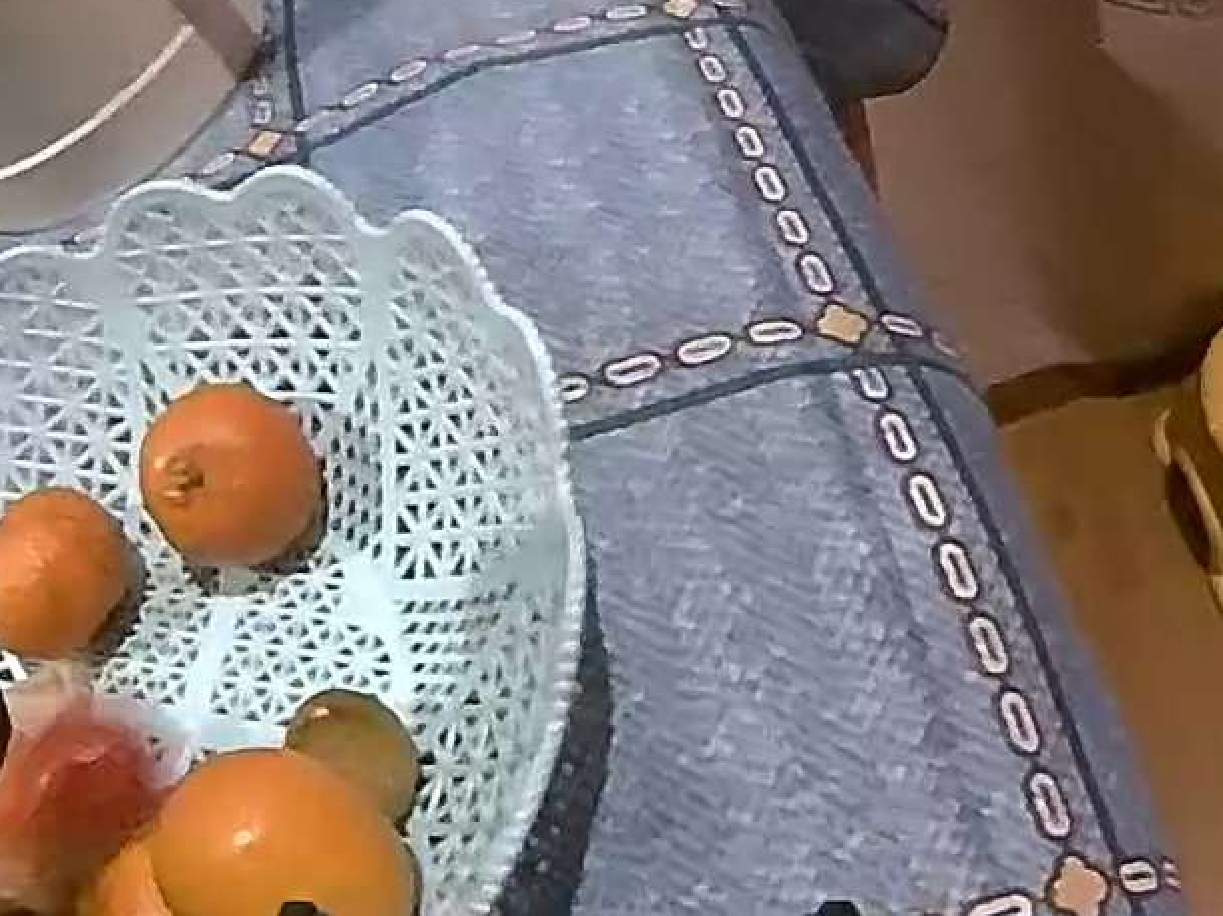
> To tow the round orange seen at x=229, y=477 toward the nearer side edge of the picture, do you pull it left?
yes
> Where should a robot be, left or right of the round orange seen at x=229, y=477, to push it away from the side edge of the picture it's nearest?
left
